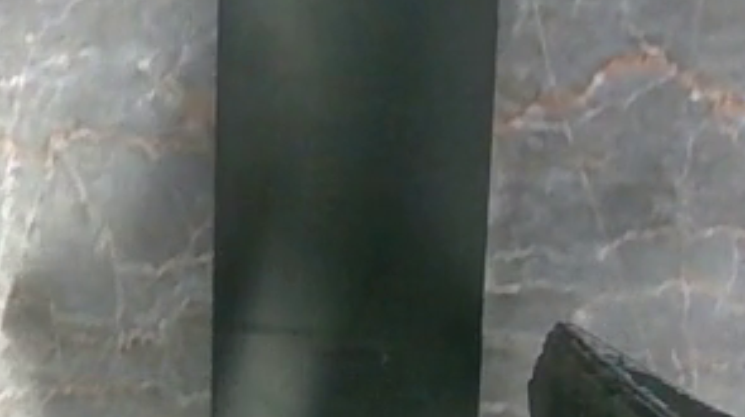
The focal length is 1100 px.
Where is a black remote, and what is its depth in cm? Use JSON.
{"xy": [359, 117], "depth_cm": 15.2}
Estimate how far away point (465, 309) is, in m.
0.155
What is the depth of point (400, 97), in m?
0.151
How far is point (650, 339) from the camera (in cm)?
16.2
